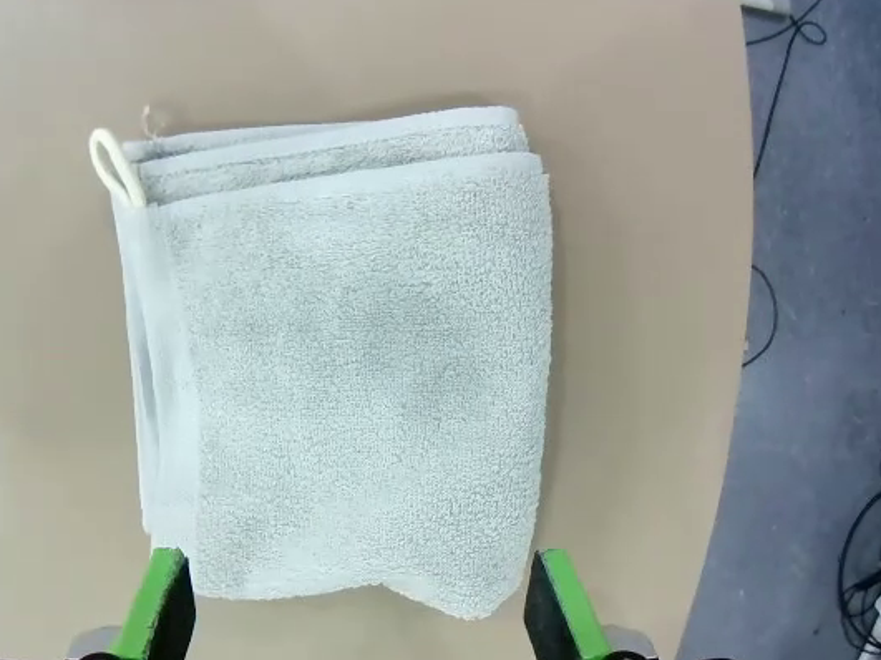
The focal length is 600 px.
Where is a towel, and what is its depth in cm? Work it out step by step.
Pixel: (347, 360)
Edge pixels: (317, 125), (344, 588)
Size in the image = √((344 − 317)² + (588 − 125)²) = 464 px
True size ≈ 17.5 cm
Depth = focal length × true size ÷ size in the image = 600 × 17.5 ÷ 464 = 22.6 cm
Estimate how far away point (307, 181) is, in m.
0.21
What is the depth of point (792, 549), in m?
1.07
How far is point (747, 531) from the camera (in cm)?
108.5
